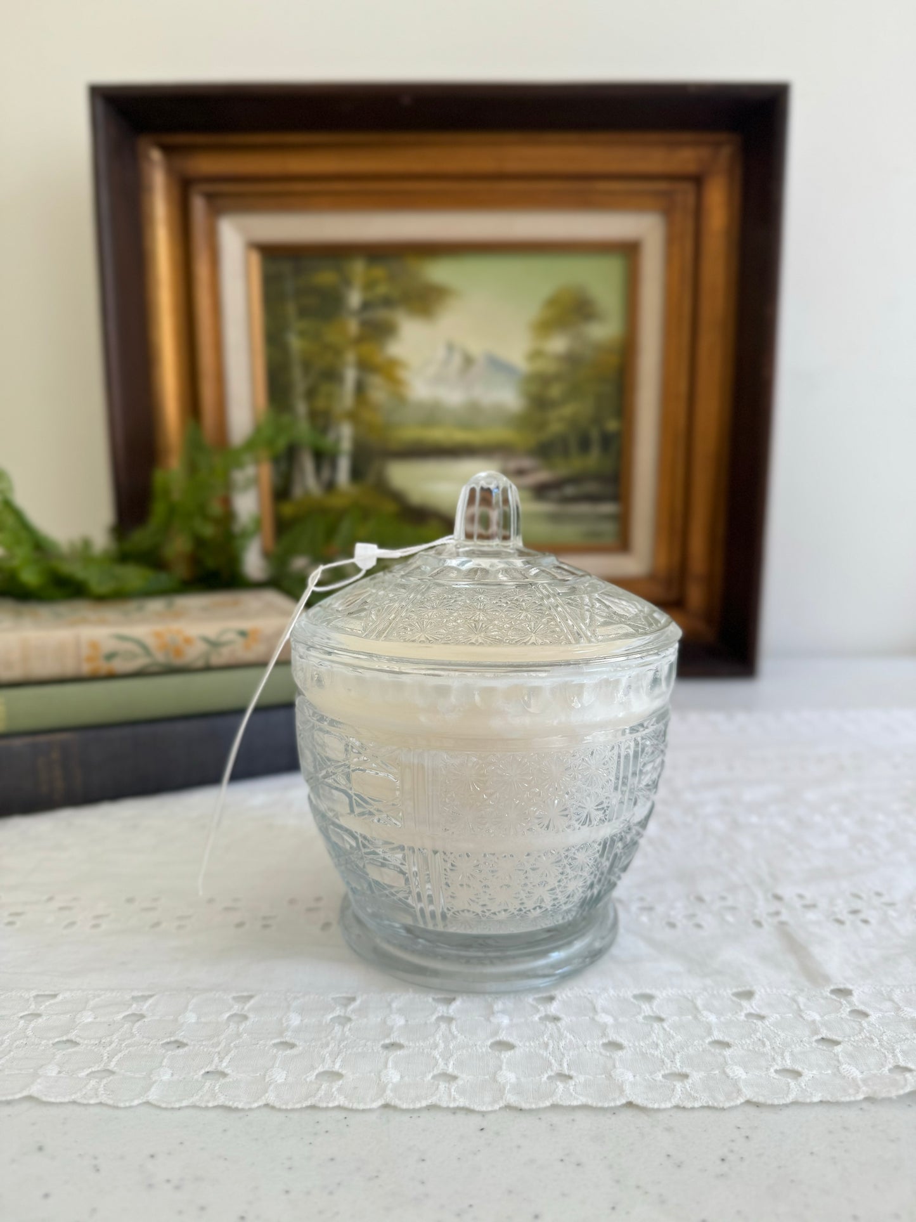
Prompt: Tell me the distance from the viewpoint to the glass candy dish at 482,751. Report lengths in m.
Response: 0.293 meters.

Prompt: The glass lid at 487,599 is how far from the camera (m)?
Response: 0.308 meters.

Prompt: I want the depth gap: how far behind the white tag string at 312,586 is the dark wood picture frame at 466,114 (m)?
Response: 0.217 meters.

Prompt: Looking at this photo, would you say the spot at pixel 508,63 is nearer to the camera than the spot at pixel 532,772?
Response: No.

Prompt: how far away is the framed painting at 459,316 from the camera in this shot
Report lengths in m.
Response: 0.594 meters.

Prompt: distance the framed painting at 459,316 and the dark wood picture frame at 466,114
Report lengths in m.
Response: 0.096 meters.

